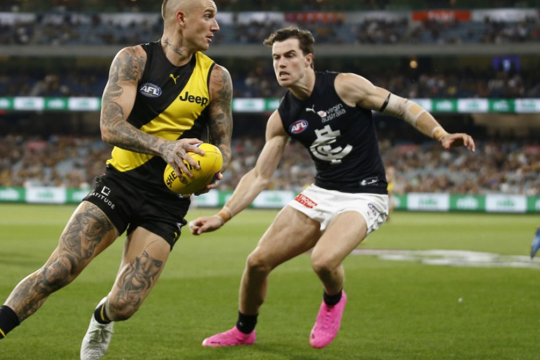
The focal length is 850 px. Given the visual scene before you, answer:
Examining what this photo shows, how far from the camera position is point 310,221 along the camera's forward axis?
7061mm

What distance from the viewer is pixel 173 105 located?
5.80 m

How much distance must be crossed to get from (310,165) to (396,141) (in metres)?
5.69

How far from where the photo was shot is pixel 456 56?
165 ft

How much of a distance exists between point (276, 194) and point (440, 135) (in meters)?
34.5

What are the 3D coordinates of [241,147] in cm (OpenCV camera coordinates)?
(-165, -189, 4919)

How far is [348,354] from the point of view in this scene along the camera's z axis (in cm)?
679

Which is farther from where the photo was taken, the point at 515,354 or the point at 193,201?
the point at 193,201

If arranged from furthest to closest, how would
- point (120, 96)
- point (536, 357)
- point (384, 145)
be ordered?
1. point (384, 145)
2. point (536, 357)
3. point (120, 96)

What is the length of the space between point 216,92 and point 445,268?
8723mm

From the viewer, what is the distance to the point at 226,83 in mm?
5988

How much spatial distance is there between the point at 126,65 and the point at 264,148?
6.58 ft

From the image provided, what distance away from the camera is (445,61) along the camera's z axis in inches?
2005

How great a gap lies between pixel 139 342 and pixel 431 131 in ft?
9.78

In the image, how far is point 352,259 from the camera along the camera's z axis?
15.3 m

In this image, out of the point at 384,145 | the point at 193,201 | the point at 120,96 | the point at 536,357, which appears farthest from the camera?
the point at 384,145

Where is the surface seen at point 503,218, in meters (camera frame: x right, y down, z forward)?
(8.94, 1.48, 32.82)

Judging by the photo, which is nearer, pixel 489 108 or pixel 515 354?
pixel 515 354

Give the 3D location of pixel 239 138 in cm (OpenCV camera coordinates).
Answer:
(-180, -245, 5020)

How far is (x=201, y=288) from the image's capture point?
10943 millimetres

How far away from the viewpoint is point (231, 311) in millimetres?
8973

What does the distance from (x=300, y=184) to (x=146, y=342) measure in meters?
36.7
